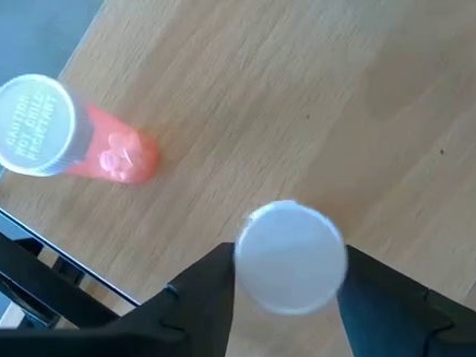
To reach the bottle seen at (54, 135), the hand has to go left.
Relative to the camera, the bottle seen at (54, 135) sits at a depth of 4in.
